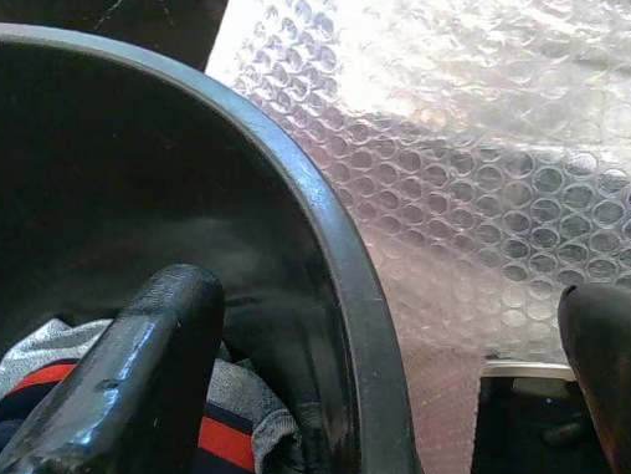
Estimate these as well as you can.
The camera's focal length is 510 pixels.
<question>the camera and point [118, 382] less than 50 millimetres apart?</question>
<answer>no</answer>
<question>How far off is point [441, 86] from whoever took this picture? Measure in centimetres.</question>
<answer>That's 15.0 centimetres.</answer>
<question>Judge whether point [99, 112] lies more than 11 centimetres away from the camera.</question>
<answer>yes</answer>
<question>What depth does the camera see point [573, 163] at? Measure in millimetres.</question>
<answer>About 134 millimetres.</answer>
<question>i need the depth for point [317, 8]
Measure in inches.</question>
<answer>6.4 inches.</answer>
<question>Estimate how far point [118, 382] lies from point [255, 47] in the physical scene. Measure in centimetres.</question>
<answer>15.2 centimetres</answer>
